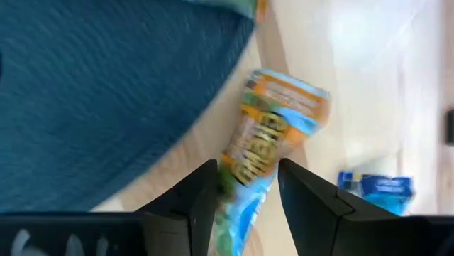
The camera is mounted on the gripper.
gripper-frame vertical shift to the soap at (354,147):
not in this picture
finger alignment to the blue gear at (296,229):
not found
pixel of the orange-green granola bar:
(273,139)
